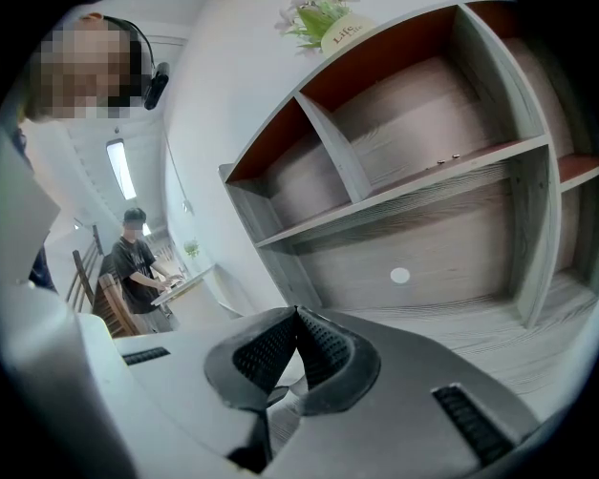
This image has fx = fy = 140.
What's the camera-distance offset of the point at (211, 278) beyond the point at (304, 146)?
1271 millimetres

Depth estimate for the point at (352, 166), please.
223 millimetres

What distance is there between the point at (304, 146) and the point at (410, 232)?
332 millimetres

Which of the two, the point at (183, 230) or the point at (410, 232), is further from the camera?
the point at (183, 230)

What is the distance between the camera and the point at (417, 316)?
294 millimetres

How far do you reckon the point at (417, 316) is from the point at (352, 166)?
404 millimetres

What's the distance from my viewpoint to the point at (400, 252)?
303 millimetres

